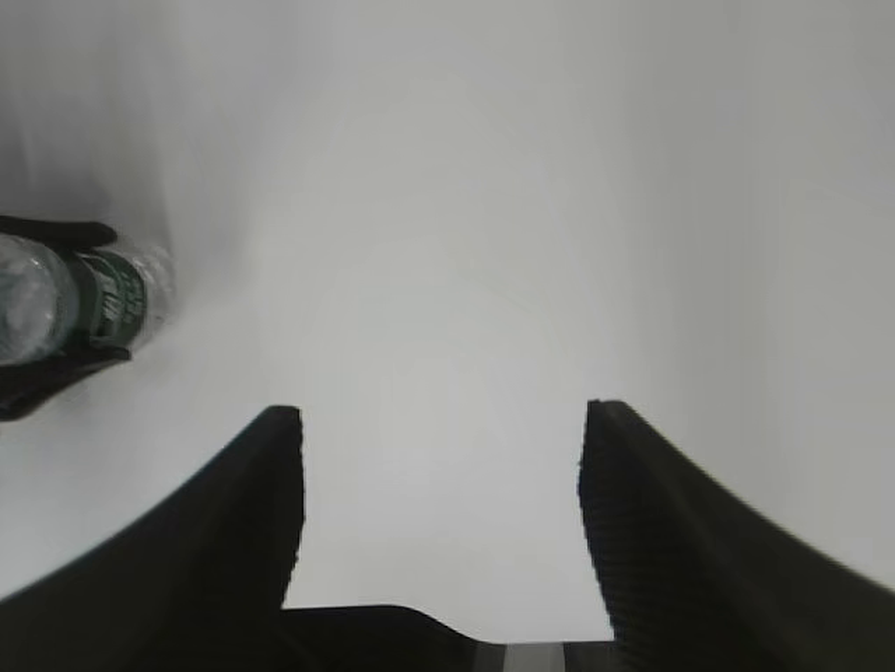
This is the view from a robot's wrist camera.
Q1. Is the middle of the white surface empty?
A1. Yes, nothing is sitting in the middle of the white surface.

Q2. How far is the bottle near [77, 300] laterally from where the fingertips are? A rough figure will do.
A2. My estimate is 159 millimetres left.

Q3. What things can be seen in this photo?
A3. There is a clear bottle with a green label held between two dark fingers at the left, and the camera's own dark gripper fingers at the bottom, over a white surface.

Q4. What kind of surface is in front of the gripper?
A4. It is a plain, smooth, whitish surface.

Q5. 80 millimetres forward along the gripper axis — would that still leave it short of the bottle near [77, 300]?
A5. yes

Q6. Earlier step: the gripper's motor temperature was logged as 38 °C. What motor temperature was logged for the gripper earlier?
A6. The gripper's motor temperature was logged as 38 °C.

